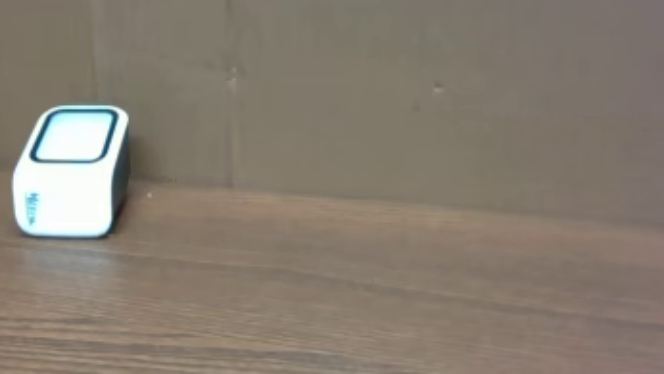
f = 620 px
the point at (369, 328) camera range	17.2 inches
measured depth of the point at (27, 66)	24.7 inches
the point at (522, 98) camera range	23.2 inches
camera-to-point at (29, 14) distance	23.9 inches
